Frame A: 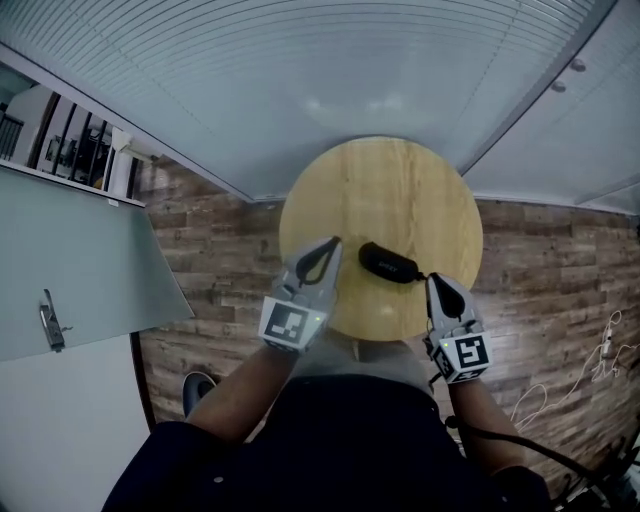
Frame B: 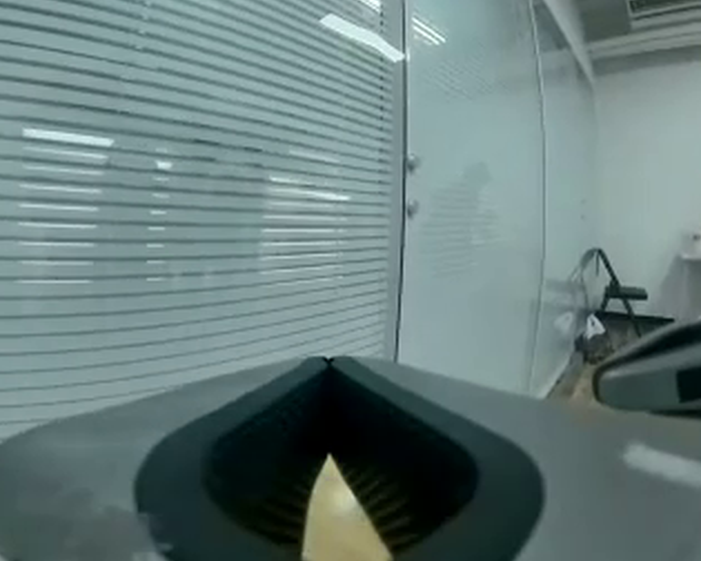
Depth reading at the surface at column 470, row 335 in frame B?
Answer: 111.6 centimetres
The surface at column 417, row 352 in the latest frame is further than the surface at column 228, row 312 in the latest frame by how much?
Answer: 38.4 centimetres
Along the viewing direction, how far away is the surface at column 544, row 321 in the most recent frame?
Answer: 173.2 centimetres
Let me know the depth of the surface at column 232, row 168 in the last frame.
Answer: 46.4 centimetres
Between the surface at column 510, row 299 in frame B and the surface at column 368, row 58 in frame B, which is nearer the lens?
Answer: the surface at column 368, row 58 in frame B
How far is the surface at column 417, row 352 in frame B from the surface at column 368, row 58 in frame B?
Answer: 72.6 centimetres
